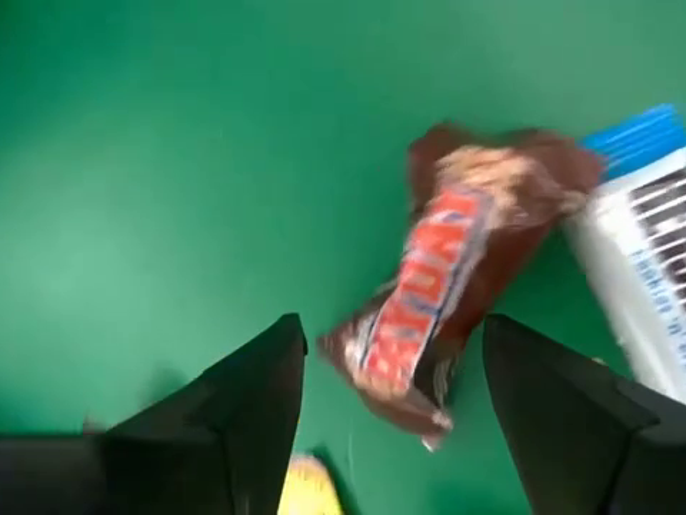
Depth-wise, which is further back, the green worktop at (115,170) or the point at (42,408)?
The point at (42,408).
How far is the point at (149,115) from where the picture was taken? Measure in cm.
Around 15.8 centimeters.
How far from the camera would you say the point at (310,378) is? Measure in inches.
Around 6.0 inches.
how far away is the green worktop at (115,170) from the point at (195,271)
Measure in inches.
Around 1.8 inches.
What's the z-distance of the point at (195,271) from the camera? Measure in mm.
Around 161 millimeters.
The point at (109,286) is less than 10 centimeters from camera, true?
Nope.
